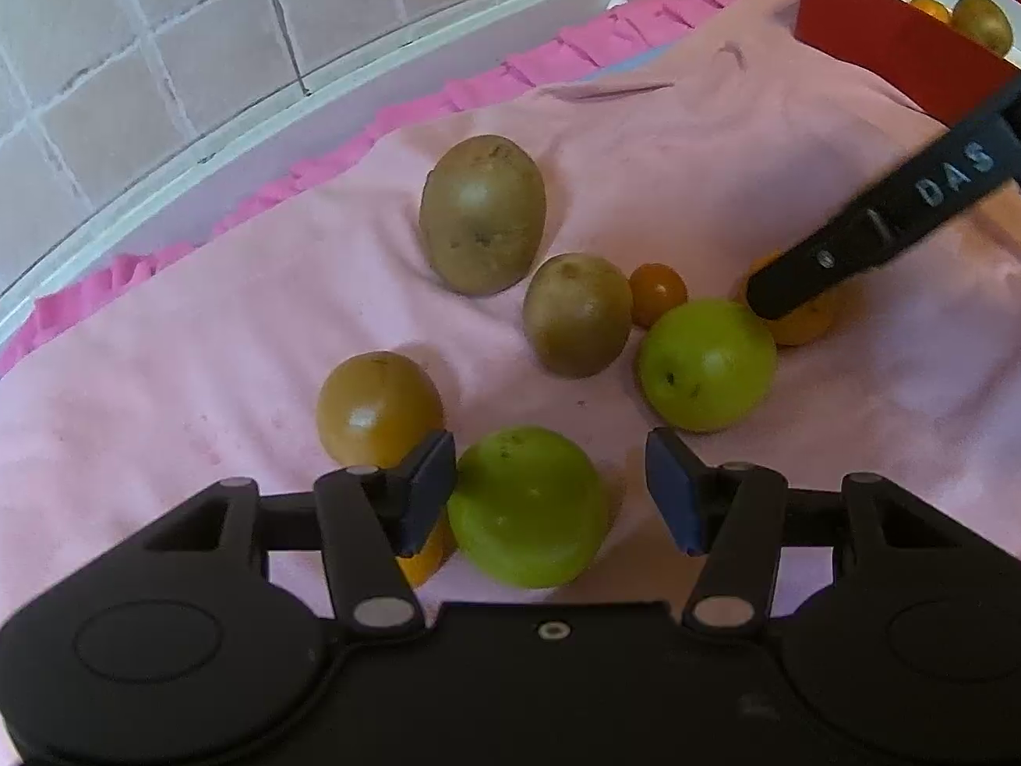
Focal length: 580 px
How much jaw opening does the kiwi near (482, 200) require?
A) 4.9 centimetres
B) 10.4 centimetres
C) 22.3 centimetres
A) 4.9 centimetres

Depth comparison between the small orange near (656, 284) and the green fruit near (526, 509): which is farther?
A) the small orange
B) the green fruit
A) the small orange

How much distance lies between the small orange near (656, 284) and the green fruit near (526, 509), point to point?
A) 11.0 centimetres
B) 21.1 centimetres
A) 11.0 centimetres

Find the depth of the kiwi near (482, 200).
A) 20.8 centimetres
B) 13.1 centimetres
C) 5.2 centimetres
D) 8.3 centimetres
A) 20.8 centimetres

